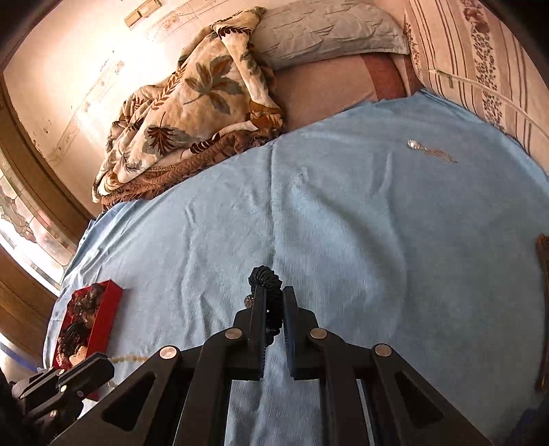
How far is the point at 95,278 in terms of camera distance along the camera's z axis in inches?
16.23

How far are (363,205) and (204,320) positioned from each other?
22.4 cm

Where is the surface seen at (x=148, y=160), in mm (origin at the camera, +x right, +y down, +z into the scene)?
(-335, -209, 479)

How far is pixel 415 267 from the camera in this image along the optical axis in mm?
155

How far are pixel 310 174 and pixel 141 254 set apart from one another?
361mm

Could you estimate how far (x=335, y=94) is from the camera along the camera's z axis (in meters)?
0.411

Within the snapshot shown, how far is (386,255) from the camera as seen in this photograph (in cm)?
17.6

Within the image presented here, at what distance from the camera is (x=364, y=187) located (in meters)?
0.242

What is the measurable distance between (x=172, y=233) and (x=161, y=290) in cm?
12.8

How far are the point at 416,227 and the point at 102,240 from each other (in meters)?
0.815

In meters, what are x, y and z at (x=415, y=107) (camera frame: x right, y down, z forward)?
(0.323, -0.290, 0.321)

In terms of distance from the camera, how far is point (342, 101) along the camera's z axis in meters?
0.420

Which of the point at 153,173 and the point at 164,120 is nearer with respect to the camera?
the point at 164,120

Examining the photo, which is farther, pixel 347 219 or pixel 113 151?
pixel 113 151

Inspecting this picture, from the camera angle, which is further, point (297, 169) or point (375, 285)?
point (297, 169)

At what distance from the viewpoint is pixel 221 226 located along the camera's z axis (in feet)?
1.035

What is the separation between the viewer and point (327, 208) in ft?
0.810
